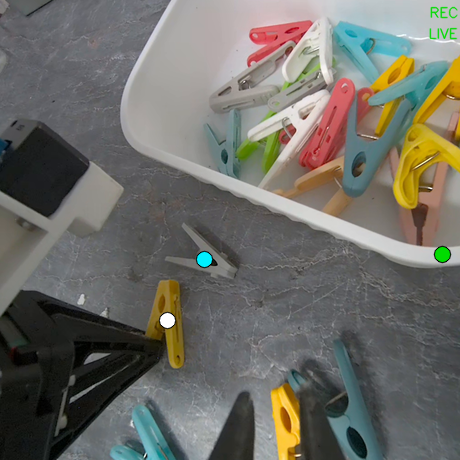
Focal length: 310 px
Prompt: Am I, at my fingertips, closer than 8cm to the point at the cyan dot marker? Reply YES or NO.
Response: NO

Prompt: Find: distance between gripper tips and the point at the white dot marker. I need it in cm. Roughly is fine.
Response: 13

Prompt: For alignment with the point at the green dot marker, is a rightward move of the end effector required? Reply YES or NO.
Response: YES

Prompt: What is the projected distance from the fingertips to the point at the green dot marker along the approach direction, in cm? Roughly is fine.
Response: 4

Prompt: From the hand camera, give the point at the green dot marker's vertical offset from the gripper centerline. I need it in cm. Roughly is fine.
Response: up 3

